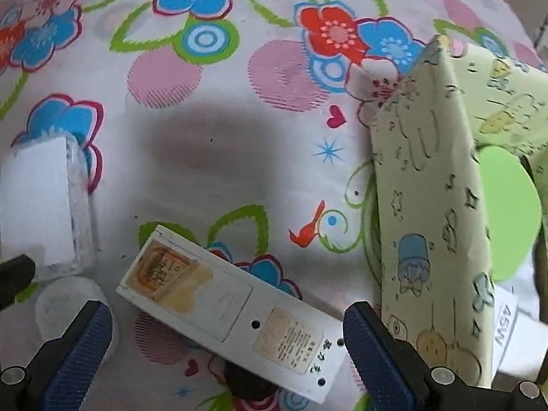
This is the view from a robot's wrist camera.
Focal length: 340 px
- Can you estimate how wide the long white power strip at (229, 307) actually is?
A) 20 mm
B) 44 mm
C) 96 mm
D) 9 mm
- B)
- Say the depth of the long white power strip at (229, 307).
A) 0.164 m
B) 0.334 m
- A)
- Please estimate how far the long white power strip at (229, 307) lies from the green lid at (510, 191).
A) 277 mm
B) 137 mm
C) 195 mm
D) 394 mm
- C)
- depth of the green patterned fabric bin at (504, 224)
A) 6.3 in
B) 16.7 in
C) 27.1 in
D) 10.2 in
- A)
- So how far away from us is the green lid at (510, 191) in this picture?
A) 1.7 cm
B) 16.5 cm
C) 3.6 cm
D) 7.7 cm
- B)
